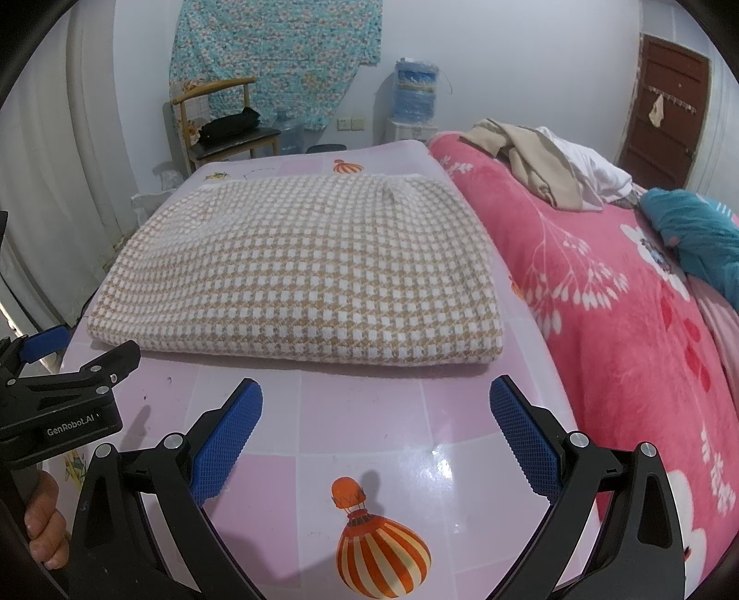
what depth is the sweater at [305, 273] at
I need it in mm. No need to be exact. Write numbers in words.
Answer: two hundred eighteen millimetres
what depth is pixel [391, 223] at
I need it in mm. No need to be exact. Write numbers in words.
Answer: two hundred sixty-six millimetres
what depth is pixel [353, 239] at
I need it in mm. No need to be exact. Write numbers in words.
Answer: two hundred forty-four millimetres
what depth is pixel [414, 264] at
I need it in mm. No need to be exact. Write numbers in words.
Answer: two hundred forty-nine millimetres
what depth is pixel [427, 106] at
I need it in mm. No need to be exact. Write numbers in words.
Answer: one thousand three hundred nine millimetres
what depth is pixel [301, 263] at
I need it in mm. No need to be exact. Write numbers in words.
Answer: two hundred twenty-two millimetres
